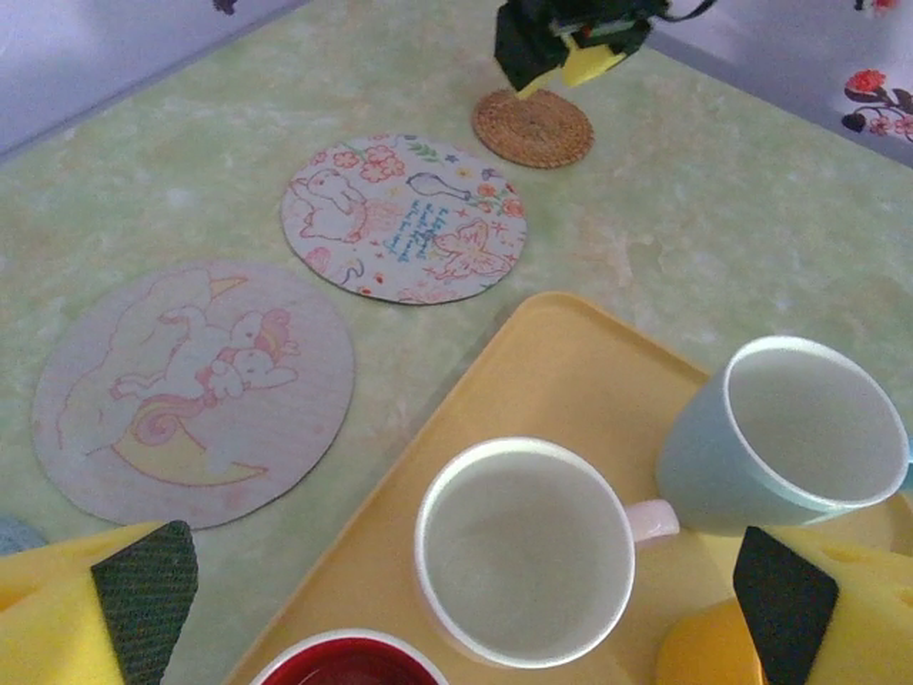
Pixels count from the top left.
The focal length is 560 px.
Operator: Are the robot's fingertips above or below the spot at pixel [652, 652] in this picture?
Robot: The robot's fingertips appear above the spot at pixel [652, 652] in the picture.
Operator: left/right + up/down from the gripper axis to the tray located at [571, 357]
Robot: The in-plane displacement from the gripper axis to the tray located at [571, 357] amounts to 7.0 cm to the right and 11.7 cm down.
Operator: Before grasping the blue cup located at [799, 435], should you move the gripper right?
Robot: yes
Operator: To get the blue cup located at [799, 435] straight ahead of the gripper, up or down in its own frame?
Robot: In gripper coordinates, pointing straight at the blue cup located at [799, 435] requires the gripper to move down.
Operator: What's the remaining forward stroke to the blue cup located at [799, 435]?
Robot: Looks like 16.2 cm.
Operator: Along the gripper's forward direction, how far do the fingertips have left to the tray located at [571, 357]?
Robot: Approx. 25.0 cm.
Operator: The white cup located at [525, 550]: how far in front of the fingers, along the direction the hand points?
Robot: 13.2 cm more.
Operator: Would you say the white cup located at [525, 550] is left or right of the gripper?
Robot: From what I can see, right.
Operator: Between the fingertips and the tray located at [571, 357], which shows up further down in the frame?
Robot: The fingertips are further down in the frame.
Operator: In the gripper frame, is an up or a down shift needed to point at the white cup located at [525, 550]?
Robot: In the end effector's frame, pointing straight at the white cup located at [525, 550] requires the gripper to move down.
